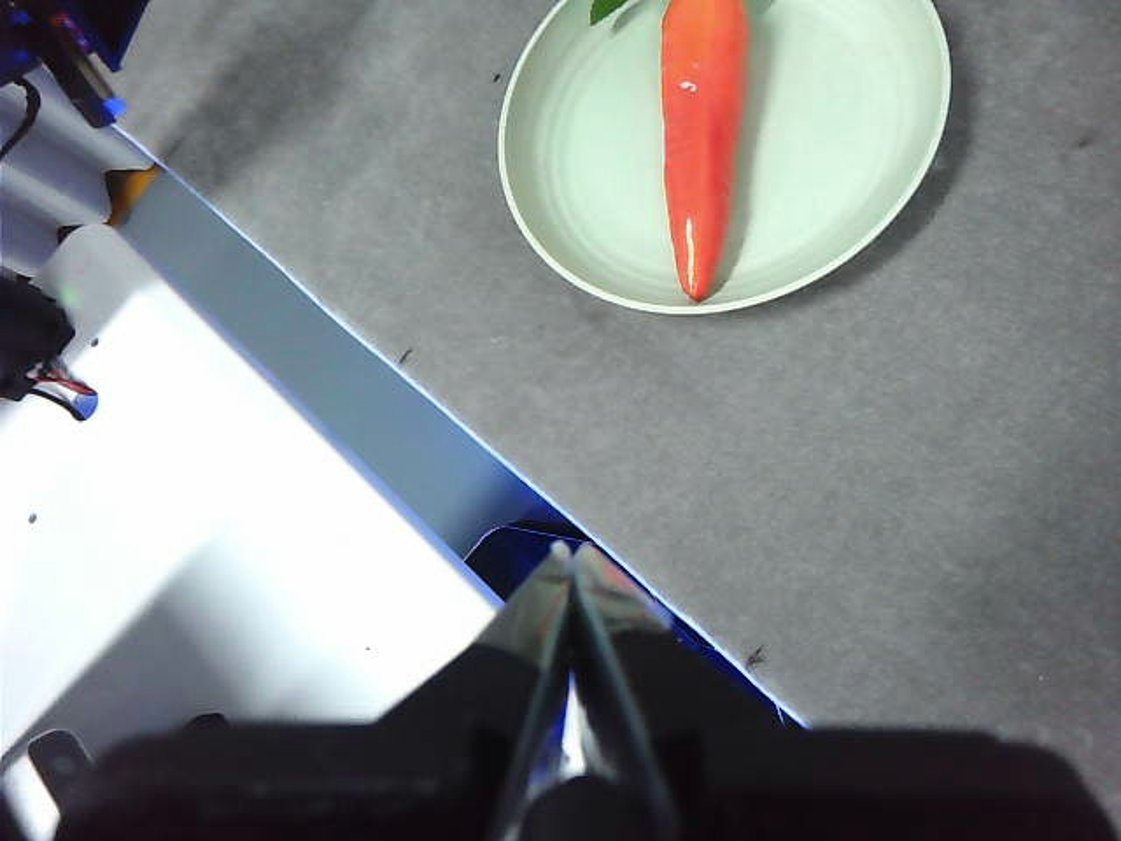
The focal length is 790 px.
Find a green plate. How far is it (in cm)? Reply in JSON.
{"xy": [839, 141], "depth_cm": 35.2}
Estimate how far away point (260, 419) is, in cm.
41.0
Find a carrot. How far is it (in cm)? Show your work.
Position in the image: (703, 134)
Edges: (662, 151), (736, 151)
Apparent size = 736 − 662 = 74 px
Actual size ≈ 3.3 cm
Distance from the camera = focal length × actual size ÷ apparent size = 790 × 3.3 ÷ 74 = 35.2 cm
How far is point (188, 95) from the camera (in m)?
0.49
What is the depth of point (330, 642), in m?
0.37
